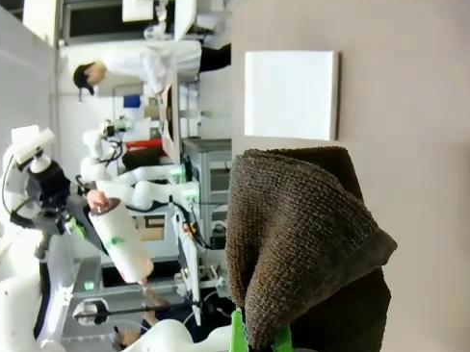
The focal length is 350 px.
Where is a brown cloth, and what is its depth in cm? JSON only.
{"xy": [308, 250], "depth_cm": 12.8}
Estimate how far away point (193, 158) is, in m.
2.345
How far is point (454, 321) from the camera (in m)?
0.249
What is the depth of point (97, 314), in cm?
210.9
